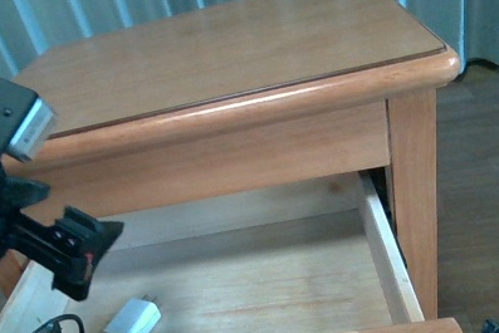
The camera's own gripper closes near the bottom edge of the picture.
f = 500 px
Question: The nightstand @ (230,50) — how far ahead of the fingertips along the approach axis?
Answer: That'd be 436 millimetres.

